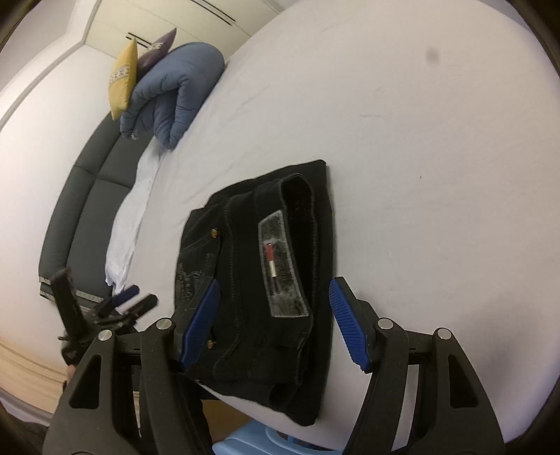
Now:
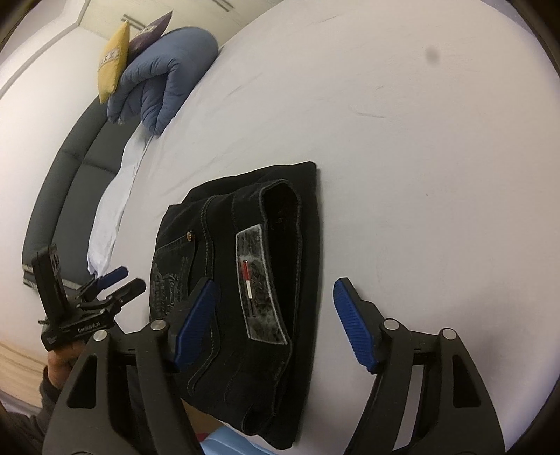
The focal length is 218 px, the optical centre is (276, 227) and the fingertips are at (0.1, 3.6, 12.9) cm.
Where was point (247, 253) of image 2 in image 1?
[270, 236]
